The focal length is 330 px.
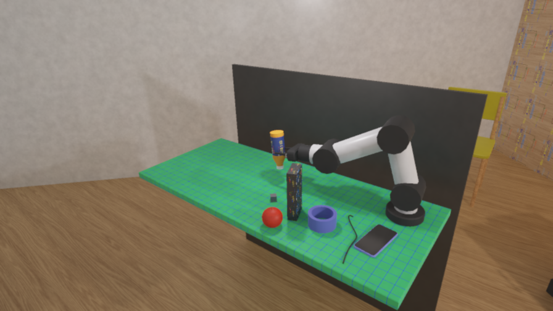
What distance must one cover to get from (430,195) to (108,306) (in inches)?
71.56

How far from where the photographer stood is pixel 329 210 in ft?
3.88

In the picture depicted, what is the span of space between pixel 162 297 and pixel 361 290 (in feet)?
4.72

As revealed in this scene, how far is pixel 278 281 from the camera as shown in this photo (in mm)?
2043

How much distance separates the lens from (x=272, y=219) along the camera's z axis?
1129 mm

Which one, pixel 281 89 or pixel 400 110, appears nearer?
pixel 400 110

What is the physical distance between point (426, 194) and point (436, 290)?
0.50 meters

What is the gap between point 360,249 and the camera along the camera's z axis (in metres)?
1.04

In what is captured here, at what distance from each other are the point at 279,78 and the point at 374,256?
102.8 centimetres

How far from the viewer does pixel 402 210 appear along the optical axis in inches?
45.68

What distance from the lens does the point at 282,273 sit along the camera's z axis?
210.2 cm

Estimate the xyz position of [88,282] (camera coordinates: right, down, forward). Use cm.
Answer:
(-116.7, 79.1, 207.3)

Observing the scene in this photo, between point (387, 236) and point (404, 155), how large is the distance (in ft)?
0.89

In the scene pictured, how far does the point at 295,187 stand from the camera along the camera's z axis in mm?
1139

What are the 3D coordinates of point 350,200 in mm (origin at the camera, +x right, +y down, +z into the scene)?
(290, 176, 1312)

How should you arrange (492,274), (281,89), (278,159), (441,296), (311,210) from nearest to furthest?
(311,210), (278,159), (281,89), (441,296), (492,274)

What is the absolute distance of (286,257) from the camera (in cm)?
219.4

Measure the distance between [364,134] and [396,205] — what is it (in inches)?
10.44

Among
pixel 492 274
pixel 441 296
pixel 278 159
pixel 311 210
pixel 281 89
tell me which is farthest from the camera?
pixel 492 274

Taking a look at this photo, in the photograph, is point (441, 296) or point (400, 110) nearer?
point (400, 110)

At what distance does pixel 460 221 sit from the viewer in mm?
2532

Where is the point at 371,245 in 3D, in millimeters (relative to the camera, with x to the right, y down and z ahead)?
(299, 286, 1055)
